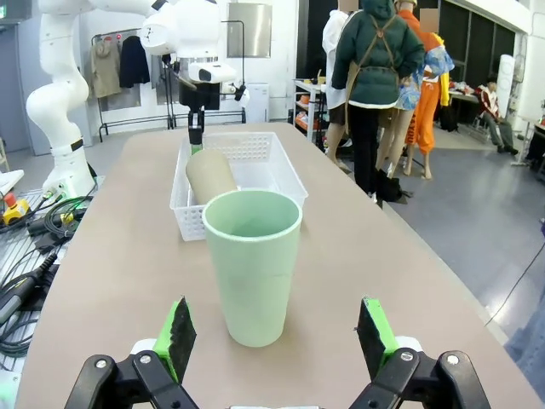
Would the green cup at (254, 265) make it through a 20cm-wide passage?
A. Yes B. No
A
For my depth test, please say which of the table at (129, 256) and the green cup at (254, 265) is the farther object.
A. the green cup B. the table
B
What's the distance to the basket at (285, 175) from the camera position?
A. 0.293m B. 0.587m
B
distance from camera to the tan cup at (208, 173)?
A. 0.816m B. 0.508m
B
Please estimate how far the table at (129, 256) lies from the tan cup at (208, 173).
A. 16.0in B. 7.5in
B
